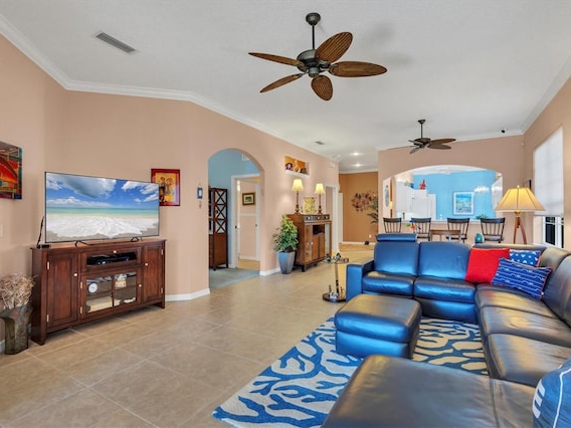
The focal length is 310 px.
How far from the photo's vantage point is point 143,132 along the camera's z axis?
4.33 metres

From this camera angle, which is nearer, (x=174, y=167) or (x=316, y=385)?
(x=316, y=385)

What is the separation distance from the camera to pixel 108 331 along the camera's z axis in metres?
3.36

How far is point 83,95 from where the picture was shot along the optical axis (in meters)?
4.10

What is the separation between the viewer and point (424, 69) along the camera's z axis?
3596mm

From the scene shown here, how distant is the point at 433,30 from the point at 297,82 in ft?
5.59

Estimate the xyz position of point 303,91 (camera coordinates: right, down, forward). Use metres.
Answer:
(0.25, -1.72, 4.29)

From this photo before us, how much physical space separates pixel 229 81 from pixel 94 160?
2.07 meters

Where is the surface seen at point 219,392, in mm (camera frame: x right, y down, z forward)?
(-463, 1261, 2170)

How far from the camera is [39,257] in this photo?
3.07m

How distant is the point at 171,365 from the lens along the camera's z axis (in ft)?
8.44

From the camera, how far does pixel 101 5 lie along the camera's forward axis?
2582mm

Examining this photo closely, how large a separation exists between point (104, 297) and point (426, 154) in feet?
22.3

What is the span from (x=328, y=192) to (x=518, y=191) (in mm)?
5665

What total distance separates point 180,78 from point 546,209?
18.2 ft

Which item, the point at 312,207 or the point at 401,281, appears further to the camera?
the point at 312,207

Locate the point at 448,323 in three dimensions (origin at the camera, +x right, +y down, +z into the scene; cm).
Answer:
(184, 122, 338)

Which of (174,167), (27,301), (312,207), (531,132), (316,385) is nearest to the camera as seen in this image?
(316,385)

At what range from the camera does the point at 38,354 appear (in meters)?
2.82

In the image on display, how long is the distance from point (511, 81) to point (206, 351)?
487cm

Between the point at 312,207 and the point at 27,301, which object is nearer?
the point at 27,301

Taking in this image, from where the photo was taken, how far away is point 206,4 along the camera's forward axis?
2542mm

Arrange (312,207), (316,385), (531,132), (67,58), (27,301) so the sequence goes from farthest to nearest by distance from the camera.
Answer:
(312,207) > (531,132) > (67,58) > (27,301) > (316,385)
